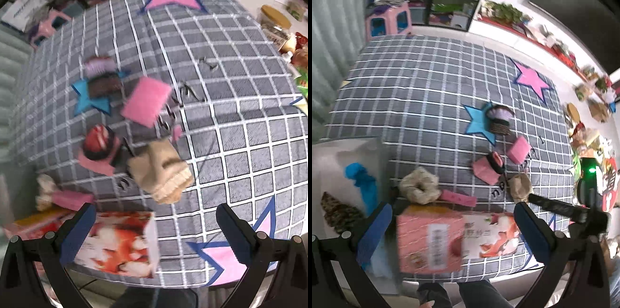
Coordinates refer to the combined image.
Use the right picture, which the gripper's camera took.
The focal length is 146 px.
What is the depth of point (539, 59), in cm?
125.9
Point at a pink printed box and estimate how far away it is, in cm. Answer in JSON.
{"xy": [437, 242], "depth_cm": 15.0}
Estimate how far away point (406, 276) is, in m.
0.244
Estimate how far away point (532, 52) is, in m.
1.195
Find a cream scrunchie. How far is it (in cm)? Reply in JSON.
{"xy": [418, 187], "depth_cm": 27.5}
